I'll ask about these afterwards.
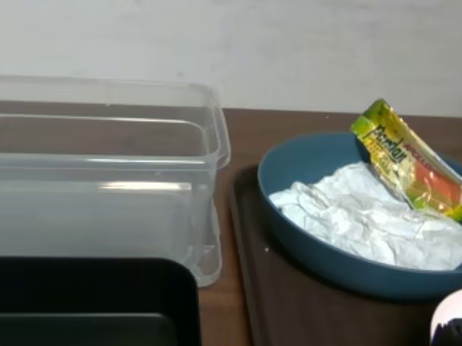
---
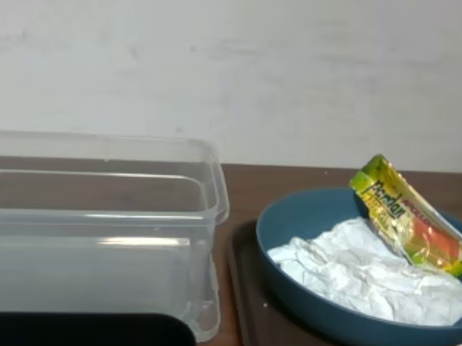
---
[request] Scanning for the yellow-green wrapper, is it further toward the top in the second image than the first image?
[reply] no
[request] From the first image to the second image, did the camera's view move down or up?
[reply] up
